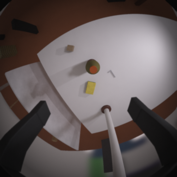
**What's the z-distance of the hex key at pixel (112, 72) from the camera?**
47.0 centimetres

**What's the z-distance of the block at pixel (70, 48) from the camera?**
37.7 centimetres

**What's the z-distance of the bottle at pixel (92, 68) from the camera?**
27.4 centimetres

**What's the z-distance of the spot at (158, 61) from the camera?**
40.5 centimetres

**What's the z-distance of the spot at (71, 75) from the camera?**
48.9 centimetres

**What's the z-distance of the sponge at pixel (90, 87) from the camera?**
49.6 centimetres

